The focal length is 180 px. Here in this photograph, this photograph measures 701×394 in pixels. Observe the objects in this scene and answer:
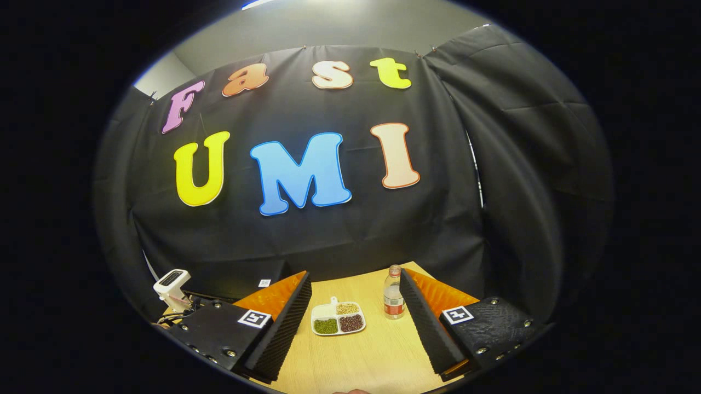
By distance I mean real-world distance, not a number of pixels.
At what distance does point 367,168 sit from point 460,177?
1.444ft

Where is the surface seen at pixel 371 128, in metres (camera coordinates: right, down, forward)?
(0.074, -0.317, 0.620)

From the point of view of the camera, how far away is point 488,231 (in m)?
0.670

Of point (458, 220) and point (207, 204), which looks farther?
point (458, 220)

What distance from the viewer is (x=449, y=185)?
2.264ft

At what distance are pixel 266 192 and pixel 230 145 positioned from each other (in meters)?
0.269

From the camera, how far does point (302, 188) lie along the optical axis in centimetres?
58.2

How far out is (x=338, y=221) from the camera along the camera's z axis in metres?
0.626

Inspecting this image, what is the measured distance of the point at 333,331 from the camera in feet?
1.149

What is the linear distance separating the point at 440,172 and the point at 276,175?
2.158 feet

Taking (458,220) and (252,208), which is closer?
(252,208)

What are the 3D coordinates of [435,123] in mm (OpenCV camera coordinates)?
(381, -401, 662)

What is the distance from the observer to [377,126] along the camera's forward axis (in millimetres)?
624

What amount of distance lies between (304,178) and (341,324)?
0.545 metres

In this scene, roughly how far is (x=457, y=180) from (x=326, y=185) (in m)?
0.571

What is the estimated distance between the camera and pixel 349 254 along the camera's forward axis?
64.4cm

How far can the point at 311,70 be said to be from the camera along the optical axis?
1.829 ft

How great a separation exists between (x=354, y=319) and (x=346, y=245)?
1.026 ft

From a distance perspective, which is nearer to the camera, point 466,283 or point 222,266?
point 222,266

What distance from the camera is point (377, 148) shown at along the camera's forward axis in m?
0.629

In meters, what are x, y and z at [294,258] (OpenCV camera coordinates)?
(-0.218, 0.248, 0.605)
